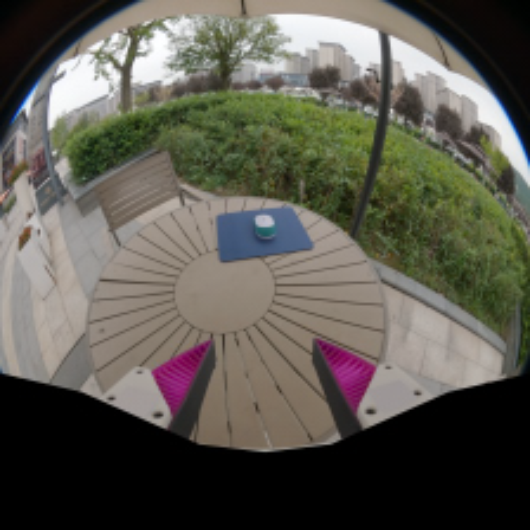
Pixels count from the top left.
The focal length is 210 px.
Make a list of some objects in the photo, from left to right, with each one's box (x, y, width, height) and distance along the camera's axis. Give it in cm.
1. wooden bench: [92, 151, 93, 95], 88.5 cm
2. blue placemat: [218, 208, 94, 55], 59.2 cm
3. teal and white container: [253, 215, 24, 24], 56.1 cm

